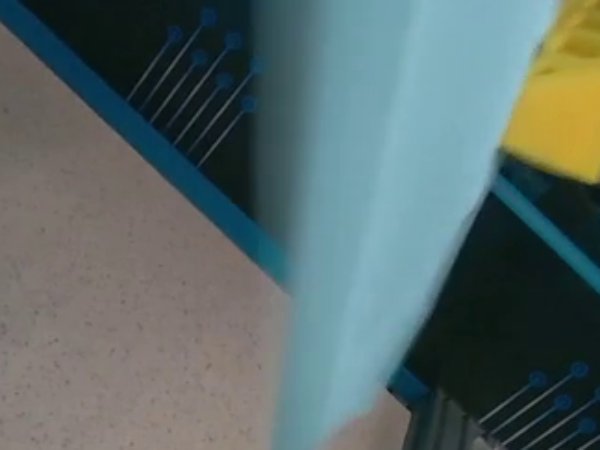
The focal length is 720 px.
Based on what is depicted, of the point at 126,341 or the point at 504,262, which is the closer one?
the point at 126,341

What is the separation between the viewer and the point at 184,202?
732 millimetres

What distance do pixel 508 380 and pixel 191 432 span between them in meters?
0.41

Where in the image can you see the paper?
(410, 97)

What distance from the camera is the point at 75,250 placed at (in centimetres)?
56.5

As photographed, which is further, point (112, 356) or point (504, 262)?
point (504, 262)

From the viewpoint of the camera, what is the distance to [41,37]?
2.686 ft

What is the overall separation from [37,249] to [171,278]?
127mm

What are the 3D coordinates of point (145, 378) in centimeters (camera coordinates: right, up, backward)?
(-11.3, -11.2, -51.6)

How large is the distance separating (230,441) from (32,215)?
0.769 feet

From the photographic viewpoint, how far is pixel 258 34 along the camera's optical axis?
2.509 ft

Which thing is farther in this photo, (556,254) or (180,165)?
(180,165)

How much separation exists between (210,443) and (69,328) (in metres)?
0.13

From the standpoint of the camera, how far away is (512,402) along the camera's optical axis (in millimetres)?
795

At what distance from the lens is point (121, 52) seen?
81.2 cm

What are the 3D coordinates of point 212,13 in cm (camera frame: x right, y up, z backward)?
(-9.4, 22.3, -77.1)

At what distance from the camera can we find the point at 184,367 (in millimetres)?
552

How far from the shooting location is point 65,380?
464 millimetres
